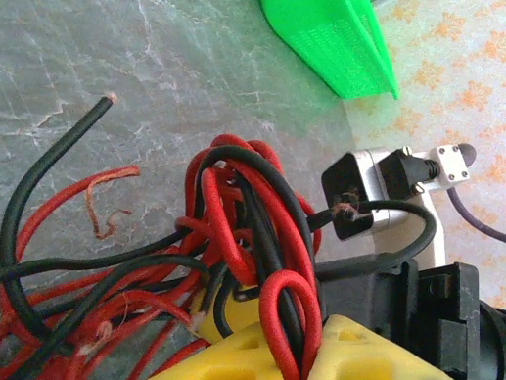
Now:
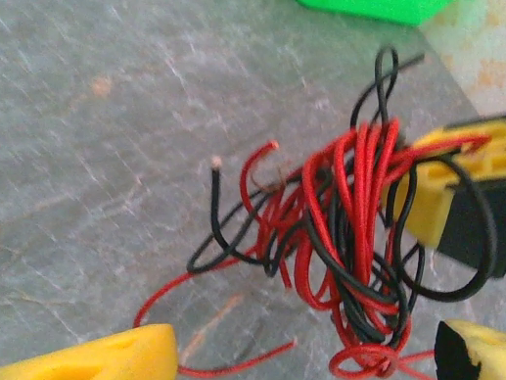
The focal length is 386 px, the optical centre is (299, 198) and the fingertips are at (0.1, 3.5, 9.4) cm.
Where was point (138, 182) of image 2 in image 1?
[59, 109]
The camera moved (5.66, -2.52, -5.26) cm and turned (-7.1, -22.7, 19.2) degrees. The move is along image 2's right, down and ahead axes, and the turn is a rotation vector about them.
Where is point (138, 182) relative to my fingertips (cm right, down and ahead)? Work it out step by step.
In image 1: (59, 109)
Lens distortion: small
Corrected for the turn = (59, 109) rotated by (7.1, 22.7, -19.2) degrees = (211, 126)
Parallax in x = 211 − 138 = 73 px
Pixels from centre = 211 − 299 = -88 px
Depth = (focal length × move right − pixels from centre × move ahead) / parallax = (386 × 5.66 − (-88) × (-5.26)) / 73 = (2184.76 − 462.88) / 73 = 1721.88 / 73 = 23.6 cm
Right of the camera = (x − centre x) × depth / focal length = (138 − 299) × 23.6 / 386 = -9.8 cm
Down from the camera = (y − centre y) × depth / focal length = (182 − 198) × 23.6 / 386 = -1.0 cm
Offset = (right, down, depth) − fingertips = (-9.8, -1.0, 23.6) − (0.1, 3.5, 9.4) = (-9.9, -4.5, 14.2) cm
Between the fingers? no
